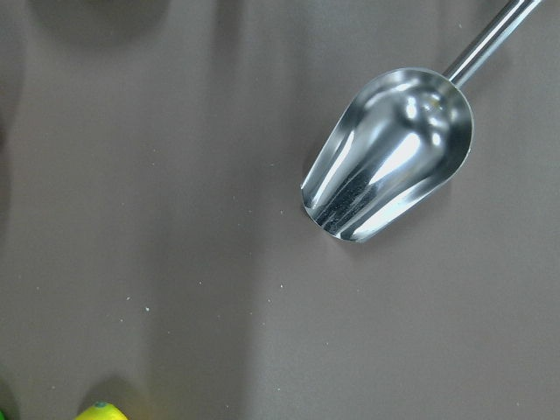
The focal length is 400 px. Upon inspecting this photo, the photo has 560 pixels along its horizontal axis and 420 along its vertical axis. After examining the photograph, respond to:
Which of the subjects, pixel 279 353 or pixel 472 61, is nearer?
pixel 472 61

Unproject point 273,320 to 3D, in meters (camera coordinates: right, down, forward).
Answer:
(-0.006, 0.095, 0.343)

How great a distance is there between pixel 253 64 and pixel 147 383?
0.956 ft

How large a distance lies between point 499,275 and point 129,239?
316 mm

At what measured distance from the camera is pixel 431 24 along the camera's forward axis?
35.0cm

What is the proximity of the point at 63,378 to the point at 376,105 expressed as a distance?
13.74 inches

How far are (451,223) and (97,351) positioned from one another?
0.321 m

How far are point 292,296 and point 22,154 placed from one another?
27.2 cm

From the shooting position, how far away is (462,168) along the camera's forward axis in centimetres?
34.2

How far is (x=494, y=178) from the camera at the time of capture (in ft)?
1.116

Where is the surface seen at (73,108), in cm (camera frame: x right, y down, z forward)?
(-18.6, -9.0, 36.2)

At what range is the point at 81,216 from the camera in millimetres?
356

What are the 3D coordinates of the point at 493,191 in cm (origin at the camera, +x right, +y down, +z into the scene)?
(17.9, -1.5, 34.0)

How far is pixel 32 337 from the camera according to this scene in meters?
0.352

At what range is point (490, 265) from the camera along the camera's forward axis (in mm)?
336

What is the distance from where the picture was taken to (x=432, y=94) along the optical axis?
308mm

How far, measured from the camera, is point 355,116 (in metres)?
0.314

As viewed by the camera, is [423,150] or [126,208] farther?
[126,208]

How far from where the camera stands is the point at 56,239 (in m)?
0.356

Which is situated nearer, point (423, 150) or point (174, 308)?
point (423, 150)

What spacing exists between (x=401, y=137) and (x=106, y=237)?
262mm
